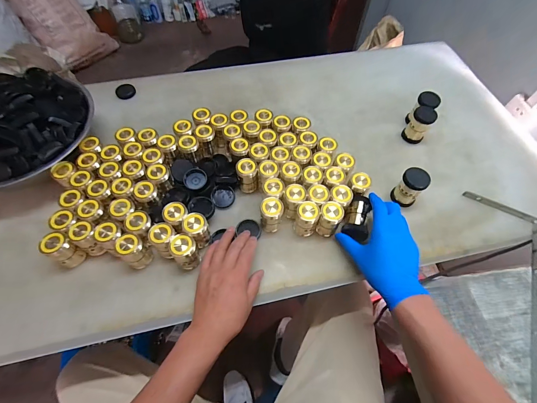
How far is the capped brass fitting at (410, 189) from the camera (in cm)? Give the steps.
Opposite edges: (423, 169), (399, 205)
Actual span ≈ 8.1 cm
Apparent span = √((423 − 399)² + (205 − 169)²) = 43 px
Focal length ≈ 280 px
Distance = focal length × actual span / apparent span = 280 × 8.1 / 43 = 52.7 cm
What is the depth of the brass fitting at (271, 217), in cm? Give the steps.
Opposite edges: (271, 196), (271, 232)
Actual span ≈ 6.3 cm
Apparent span = 232 − 196 = 36 px
Distance = focal length × actual span / apparent span = 280 × 6.3 / 36 = 49.0 cm
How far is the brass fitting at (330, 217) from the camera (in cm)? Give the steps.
Opposite edges: (337, 202), (320, 236)
Actual span ≈ 6.5 cm
Apparent span = √((337 − 320)² + (236 − 202)²) = 38 px
Distance = focal length × actual span / apparent span = 280 × 6.5 / 38 = 47.9 cm
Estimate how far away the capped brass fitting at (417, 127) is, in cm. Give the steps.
Opposite edges: (430, 107), (405, 141)
Actual span ≈ 9.0 cm
Apparent span = √((430 − 405)² + (141 − 107)²) = 42 px
Distance = focal length × actual span / apparent span = 280 × 9.0 / 42 = 60.0 cm
